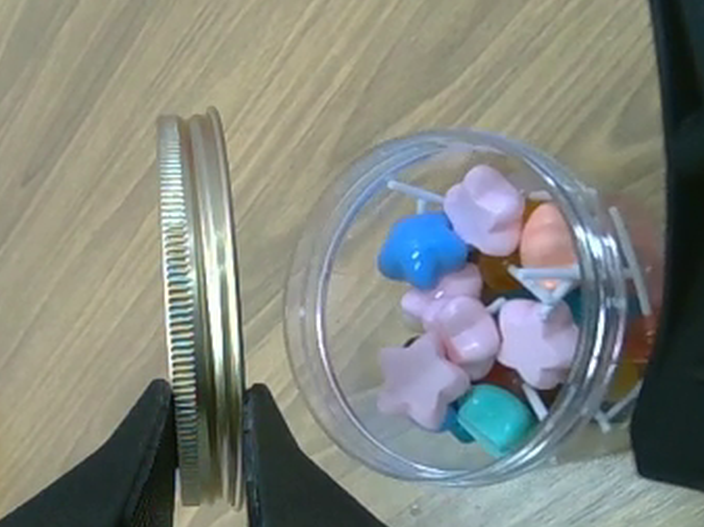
Question: From where this photo was taken, how far away is the round shiny lid?
a. 27 cm b. 13 cm
Answer: b

Question: how long the round shiny lid is?
a. 13 cm b. 7 cm c. 48 cm d. 25 cm
Answer: b

Question: What's the camera depth reading for the jar?
a. 7 cm b. 14 cm c. 28 cm
Answer: c

